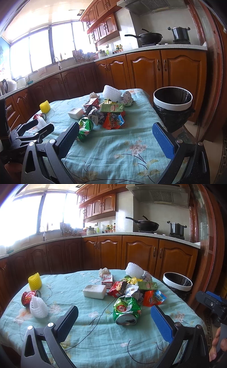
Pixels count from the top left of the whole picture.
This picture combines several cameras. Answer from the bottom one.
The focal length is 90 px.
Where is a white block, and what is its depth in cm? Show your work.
Location: (95, 291)
Opposite edges: (82, 291), (106, 291)
Size in pixels = 106 - 82 = 24 px
True size ≈ 10.5 cm
Depth = focal length · true size / size in pixels = 90 · 10.5 / 24 = 39.4 cm
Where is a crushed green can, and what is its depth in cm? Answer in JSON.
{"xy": [127, 312], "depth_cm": 24.3}
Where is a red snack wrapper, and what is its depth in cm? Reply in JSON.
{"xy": [117, 289], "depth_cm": 37.1}
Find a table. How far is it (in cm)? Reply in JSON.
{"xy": [88, 339], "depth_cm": 20.0}
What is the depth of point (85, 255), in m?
1.646
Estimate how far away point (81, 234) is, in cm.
184.3
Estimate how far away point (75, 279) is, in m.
0.535
